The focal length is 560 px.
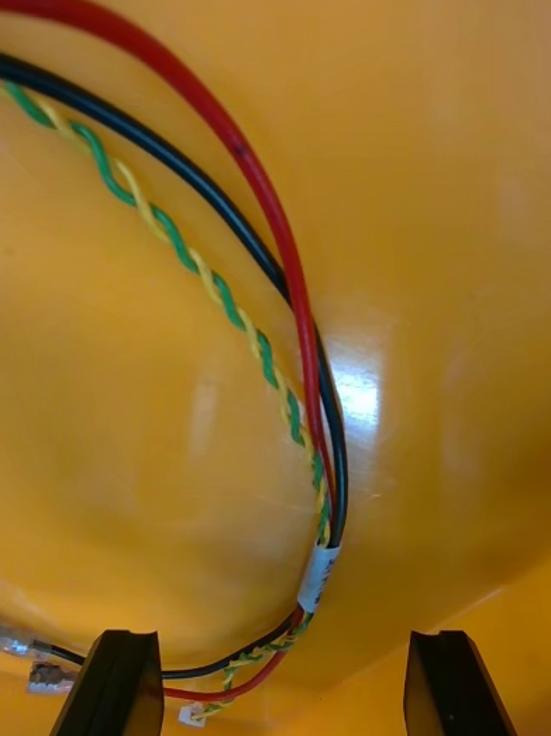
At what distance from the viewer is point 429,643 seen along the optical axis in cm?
9.4

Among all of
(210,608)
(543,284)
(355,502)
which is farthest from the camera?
(210,608)

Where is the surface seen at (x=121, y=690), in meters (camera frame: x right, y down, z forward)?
(-0.024, 0.051, 0.086)

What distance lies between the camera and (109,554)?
0.108 m

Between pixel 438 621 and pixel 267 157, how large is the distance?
11.0 centimetres

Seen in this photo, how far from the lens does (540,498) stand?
0.092 meters

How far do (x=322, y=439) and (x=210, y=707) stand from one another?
112mm

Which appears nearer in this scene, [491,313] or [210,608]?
[491,313]

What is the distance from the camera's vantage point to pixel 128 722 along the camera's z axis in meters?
0.082

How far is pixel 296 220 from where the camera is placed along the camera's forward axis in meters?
0.060

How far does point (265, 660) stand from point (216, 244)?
4.34 inches

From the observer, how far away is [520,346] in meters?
0.071

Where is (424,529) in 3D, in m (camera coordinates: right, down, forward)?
(0.027, 0.029, 0.099)

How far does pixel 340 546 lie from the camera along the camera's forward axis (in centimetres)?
9.7

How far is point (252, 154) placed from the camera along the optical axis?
5.5 cm

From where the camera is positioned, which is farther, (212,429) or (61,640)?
(61,640)

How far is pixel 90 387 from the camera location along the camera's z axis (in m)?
0.078

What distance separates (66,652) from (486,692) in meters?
0.101

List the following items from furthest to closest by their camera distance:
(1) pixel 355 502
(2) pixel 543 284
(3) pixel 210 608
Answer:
(3) pixel 210 608 → (1) pixel 355 502 → (2) pixel 543 284

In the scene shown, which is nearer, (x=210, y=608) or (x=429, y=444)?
(x=429, y=444)

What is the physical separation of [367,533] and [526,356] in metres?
0.045

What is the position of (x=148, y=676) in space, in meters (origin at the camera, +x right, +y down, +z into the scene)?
(-0.022, 0.052, 0.093)
